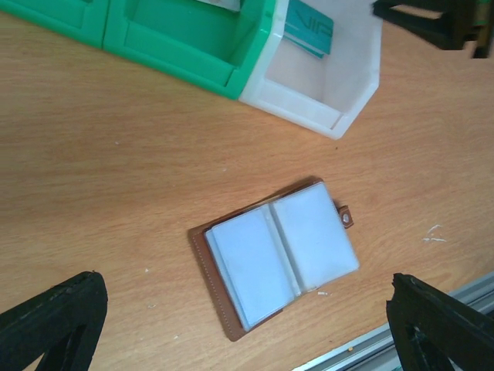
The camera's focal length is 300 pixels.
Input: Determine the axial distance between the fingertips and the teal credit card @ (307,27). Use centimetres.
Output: ~33.3 cm
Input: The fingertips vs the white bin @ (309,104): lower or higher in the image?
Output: Lower
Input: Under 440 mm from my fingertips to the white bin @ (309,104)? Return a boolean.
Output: True
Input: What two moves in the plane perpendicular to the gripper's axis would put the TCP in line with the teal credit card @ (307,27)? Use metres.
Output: 0.069 m right, 0.083 m up
